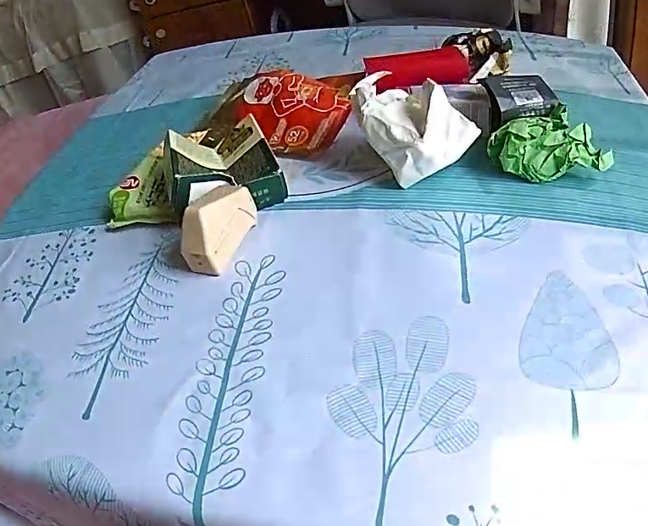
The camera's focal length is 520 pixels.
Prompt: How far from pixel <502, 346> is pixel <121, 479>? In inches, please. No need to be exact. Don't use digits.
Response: Nine inches.

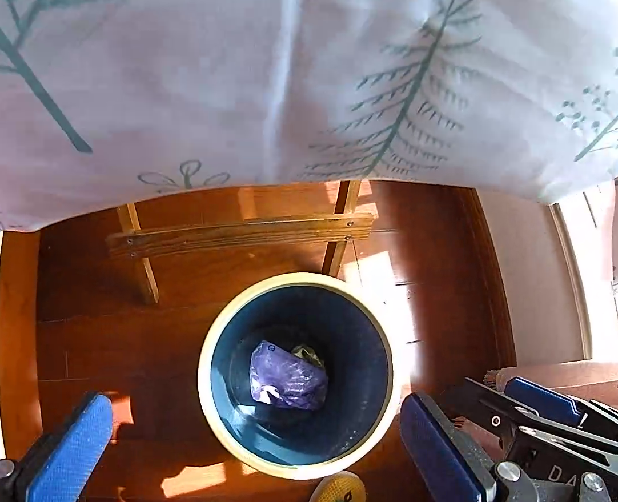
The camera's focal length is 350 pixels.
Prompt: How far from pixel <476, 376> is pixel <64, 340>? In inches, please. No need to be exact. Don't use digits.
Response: Thirty-four inches.

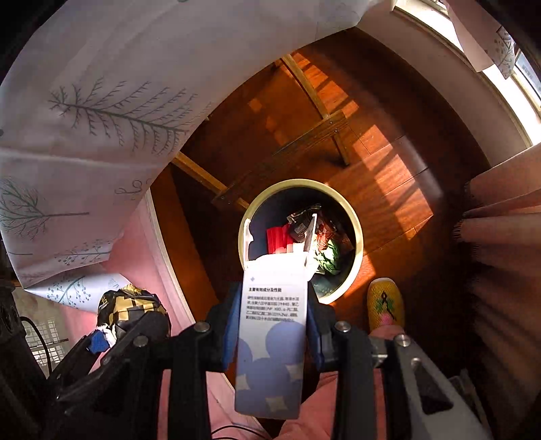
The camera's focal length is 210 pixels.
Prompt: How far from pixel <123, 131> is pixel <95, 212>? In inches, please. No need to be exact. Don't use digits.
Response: Four inches.

